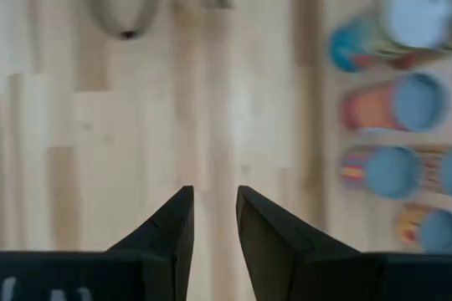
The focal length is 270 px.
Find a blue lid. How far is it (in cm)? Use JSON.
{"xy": [420, 101], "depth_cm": 28.8}
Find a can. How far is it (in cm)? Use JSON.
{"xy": [402, 104], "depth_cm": 28.5}
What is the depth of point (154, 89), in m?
0.38
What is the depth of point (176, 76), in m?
0.38
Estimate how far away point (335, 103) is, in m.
0.36
